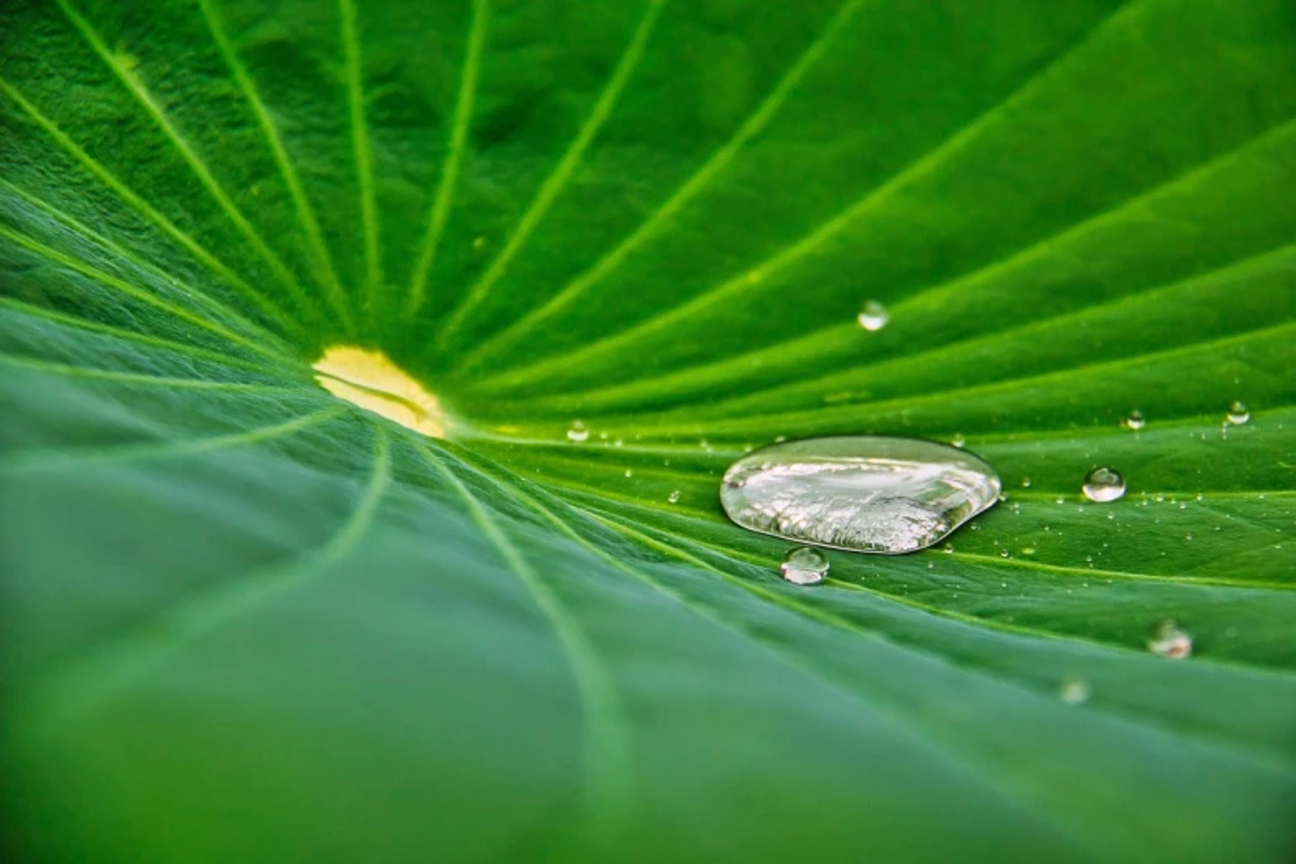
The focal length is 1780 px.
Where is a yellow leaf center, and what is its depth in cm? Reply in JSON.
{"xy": [379, 388], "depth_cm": 17.3}
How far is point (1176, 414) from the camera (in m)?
0.17
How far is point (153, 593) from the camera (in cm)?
10.2
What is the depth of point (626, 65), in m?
0.17
